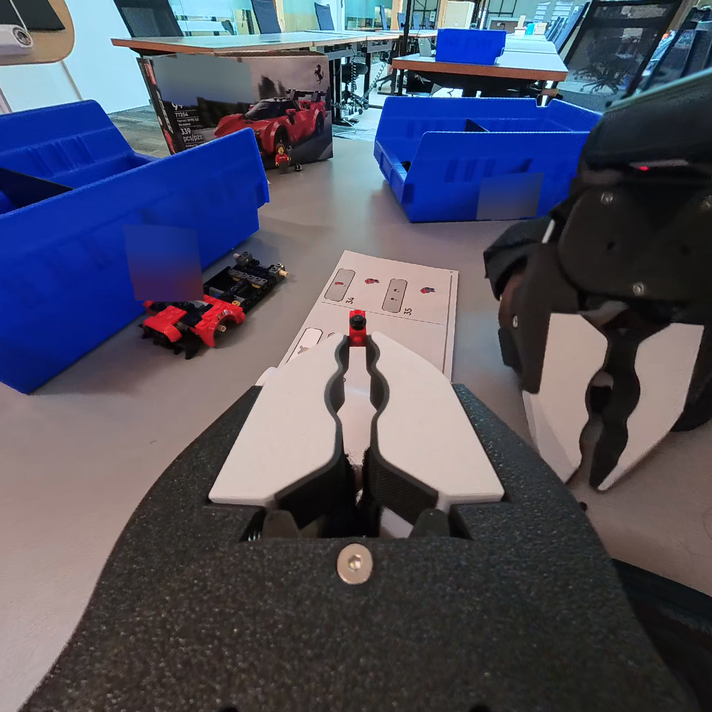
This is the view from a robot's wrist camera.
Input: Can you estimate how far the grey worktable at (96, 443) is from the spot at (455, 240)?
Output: 39.2 centimetres
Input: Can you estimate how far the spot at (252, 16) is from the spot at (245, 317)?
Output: 590.9 centimetres
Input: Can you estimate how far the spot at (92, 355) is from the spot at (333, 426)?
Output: 24.7 centimetres
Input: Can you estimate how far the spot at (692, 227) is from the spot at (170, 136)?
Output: 59.7 centimetres
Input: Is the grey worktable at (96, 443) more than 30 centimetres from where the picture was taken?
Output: Nope
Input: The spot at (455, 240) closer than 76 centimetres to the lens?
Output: Yep
